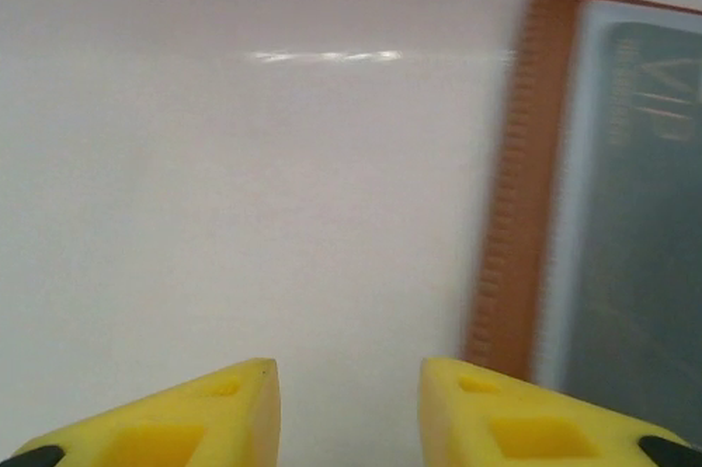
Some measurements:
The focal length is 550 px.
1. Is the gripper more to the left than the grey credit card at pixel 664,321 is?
Yes
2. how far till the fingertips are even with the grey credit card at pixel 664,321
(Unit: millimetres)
22 mm
